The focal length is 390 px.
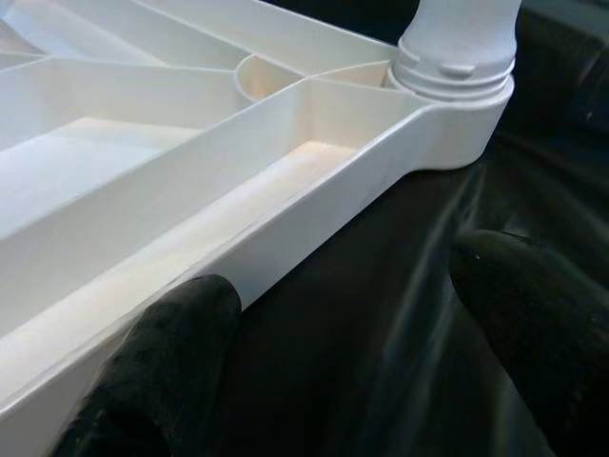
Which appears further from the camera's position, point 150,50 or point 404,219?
point 150,50

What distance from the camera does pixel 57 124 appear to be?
0.690ft

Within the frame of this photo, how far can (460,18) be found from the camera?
166 mm

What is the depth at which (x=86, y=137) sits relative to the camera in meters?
0.204

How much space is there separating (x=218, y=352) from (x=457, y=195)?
0.156 meters

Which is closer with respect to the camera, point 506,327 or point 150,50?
point 506,327

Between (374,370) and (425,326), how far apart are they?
0.085 ft

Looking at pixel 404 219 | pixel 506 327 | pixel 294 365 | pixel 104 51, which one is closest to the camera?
pixel 506 327

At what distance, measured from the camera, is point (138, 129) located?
21.3cm

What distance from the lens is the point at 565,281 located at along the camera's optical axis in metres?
0.070

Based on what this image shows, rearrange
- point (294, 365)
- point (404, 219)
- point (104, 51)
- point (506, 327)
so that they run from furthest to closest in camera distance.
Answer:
point (104, 51) > point (404, 219) > point (294, 365) > point (506, 327)

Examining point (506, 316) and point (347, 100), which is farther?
point (347, 100)

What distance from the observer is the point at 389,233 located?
171mm

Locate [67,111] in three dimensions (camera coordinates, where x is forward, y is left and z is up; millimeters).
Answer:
(213, 132, 62)

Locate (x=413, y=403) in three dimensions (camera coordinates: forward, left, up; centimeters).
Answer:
(11.4, -3.3, -5.3)

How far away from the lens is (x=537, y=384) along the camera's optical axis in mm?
68

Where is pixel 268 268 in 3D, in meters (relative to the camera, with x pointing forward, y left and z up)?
(0.131, 0.012, -0.015)

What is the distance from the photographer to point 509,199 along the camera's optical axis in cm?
19.5

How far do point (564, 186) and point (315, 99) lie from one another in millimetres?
142

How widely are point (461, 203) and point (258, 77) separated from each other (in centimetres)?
12.6

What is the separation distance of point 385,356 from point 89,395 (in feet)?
0.298

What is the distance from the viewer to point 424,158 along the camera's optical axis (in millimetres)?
199

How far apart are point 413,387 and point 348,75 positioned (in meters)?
0.156
